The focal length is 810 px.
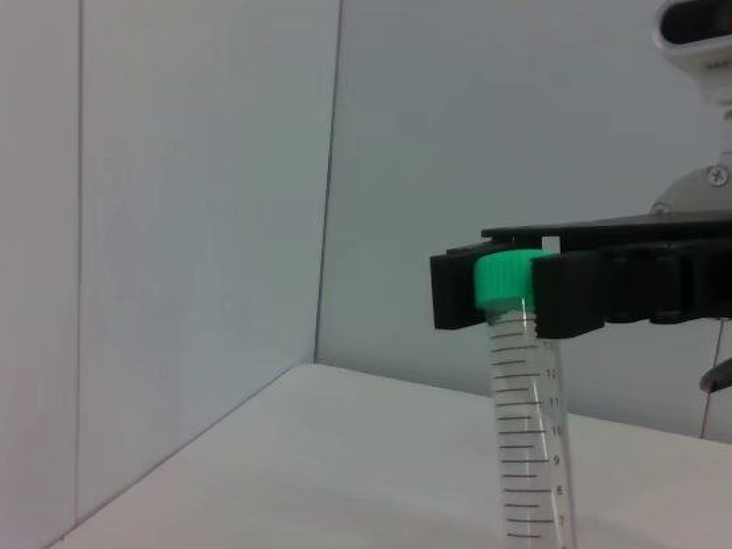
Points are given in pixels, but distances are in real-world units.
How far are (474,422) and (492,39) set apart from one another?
0.363m

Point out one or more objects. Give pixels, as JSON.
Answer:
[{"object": "clear tube", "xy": [528, 447]}]

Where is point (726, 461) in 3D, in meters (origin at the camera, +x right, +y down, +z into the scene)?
(0.314, 0.164, 0.723)

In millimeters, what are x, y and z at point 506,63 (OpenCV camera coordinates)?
(134, -202, 777)

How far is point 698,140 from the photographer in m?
0.739

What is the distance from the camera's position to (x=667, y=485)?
663 millimetres

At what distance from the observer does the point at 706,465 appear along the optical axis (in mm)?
709

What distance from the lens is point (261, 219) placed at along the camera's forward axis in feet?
2.324

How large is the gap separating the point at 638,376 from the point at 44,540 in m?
0.554

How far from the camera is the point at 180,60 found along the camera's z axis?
1.800 ft

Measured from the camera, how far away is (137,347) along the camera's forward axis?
55.2 centimetres

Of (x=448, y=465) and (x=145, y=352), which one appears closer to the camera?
(x=145, y=352)

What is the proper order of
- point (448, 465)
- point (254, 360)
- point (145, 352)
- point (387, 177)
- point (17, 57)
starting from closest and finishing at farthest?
point (17, 57), point (145, 352), point (448, 465), point (254, 360), point (387, 177)

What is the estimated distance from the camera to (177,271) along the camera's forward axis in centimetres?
58.6

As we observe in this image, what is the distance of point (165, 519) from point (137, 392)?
0.087m

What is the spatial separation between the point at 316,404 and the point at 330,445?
0.087 metres

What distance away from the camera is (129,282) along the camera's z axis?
0.531 metres

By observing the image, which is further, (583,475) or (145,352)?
(583,475)
